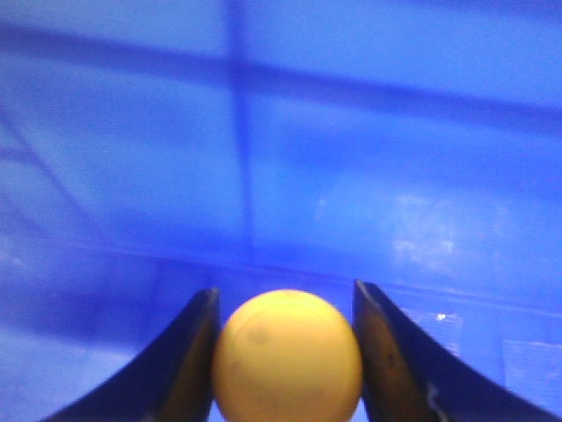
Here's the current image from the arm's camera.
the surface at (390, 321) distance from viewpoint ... 91mm.
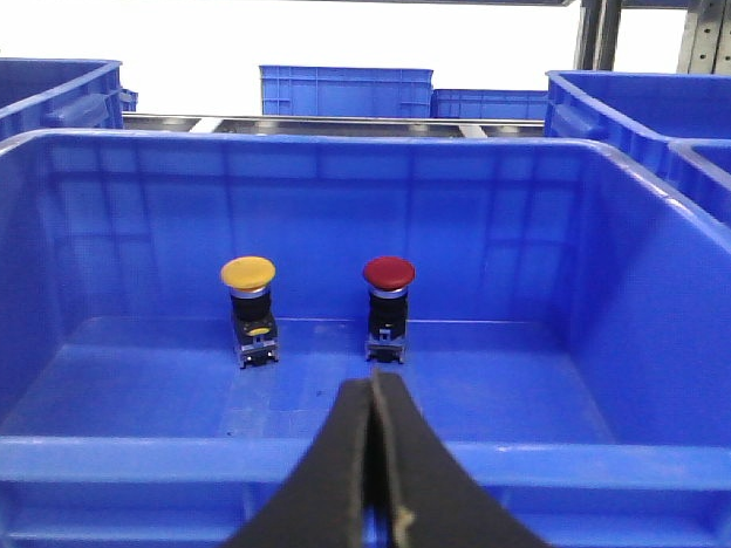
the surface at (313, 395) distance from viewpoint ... 394mm.
